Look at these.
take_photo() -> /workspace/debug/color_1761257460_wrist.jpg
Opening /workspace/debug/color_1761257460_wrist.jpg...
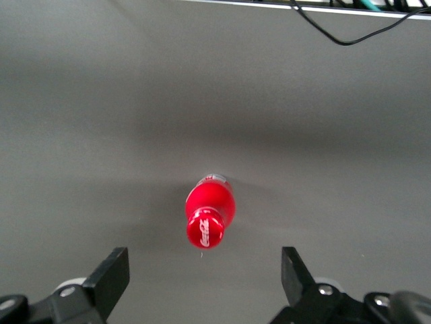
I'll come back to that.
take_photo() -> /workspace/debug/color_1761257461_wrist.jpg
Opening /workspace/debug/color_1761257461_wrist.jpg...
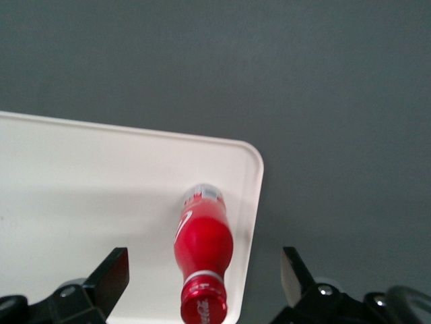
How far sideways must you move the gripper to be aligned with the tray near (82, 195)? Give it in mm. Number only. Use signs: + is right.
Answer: -148
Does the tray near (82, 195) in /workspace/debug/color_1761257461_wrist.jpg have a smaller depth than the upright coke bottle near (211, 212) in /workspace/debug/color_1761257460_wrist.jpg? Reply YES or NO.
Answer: NO.
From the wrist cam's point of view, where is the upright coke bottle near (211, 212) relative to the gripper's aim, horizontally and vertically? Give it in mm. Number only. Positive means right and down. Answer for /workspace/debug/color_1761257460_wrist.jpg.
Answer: (+4, -7)
